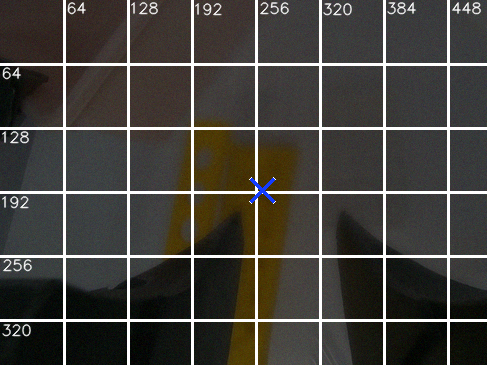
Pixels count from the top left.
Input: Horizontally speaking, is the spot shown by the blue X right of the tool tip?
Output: No
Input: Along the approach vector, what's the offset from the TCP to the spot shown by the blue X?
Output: About 13.2 centimeters
